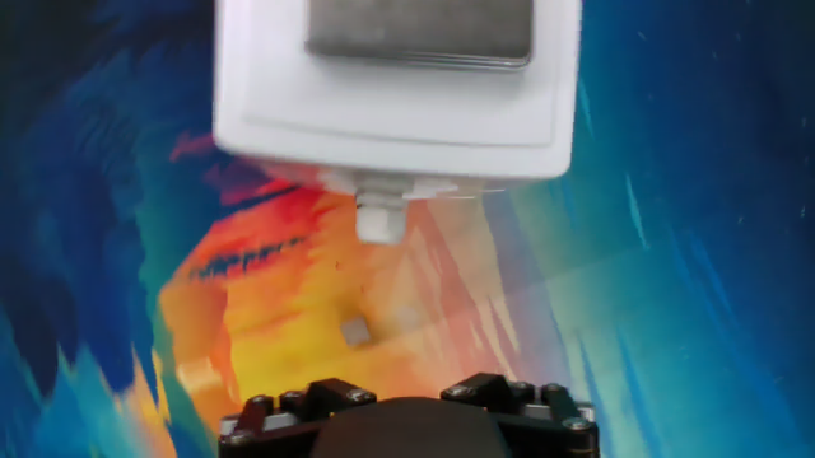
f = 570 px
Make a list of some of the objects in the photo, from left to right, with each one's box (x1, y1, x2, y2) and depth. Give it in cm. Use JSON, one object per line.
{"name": "white plastic box", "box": [214, 0, 581, 243], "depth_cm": 27.1}
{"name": "small gray cube", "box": [340, 316, 371, 347], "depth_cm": 46.1}

